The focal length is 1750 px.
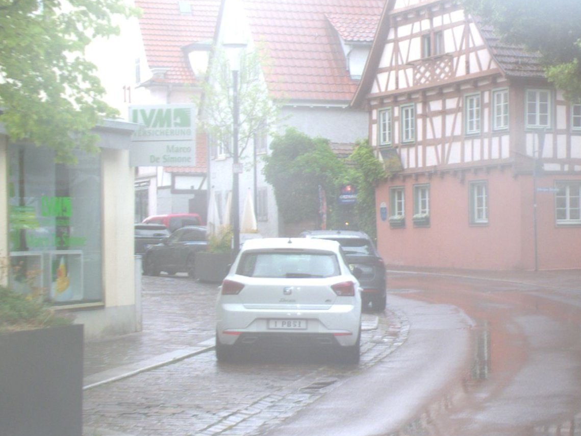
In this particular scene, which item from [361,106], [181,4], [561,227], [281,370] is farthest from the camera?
[181,4]

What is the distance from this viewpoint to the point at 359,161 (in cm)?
6111

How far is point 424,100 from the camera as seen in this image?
5408 centimetres

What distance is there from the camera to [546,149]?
160 ft

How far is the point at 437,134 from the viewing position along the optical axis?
176 feet

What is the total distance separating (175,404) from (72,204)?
7.51 meters

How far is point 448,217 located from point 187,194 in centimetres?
2374

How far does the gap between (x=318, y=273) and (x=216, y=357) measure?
155 cm

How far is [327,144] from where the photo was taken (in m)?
61.6

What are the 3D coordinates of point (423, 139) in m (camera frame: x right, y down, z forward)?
(4.13, -2.44, 54.29)

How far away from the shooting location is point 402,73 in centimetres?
5515

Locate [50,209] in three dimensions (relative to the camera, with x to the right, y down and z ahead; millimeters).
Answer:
(-3054, -110, 22317)

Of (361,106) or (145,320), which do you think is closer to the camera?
(145,320)

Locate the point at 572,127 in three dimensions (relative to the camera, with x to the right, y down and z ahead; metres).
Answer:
(7.93, -2.54, 49.17)

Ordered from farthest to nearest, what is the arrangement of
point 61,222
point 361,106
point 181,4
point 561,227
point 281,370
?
point 181,4, point 361,106, point 561,227, point 61,222, point 281,370

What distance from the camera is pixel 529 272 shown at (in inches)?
1776

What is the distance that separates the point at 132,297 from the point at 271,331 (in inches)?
184

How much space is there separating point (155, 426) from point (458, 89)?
39138 millimetres

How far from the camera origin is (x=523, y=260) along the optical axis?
49013 mm

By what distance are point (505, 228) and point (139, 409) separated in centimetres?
3575

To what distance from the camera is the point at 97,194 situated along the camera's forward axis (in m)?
23.7

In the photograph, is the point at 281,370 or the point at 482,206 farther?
the point at 482,206

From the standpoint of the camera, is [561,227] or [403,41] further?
[403,41]
